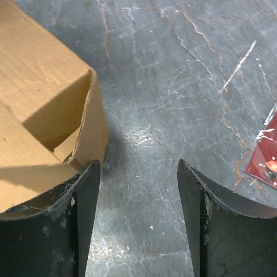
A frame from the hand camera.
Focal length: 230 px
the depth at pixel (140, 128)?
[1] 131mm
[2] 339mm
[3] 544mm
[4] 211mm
4
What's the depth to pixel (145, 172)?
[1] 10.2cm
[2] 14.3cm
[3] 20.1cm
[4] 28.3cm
3
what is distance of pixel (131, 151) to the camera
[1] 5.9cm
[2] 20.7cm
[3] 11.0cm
2
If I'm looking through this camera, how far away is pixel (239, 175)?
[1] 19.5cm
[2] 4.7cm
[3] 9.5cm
1
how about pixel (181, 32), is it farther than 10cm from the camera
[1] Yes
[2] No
1
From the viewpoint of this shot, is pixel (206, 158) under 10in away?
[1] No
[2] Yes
2
